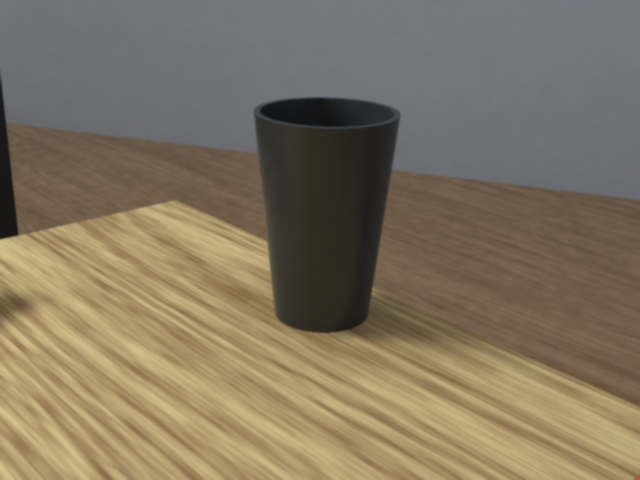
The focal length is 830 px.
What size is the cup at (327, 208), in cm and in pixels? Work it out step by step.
Physical size ≈ 12.5 cm
Endpoints: (327, 97), (327, 332)
Size in the image = 332 - 97 = 235 px
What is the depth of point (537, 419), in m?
0.356
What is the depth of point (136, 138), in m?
4.427
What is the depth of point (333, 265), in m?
0.409
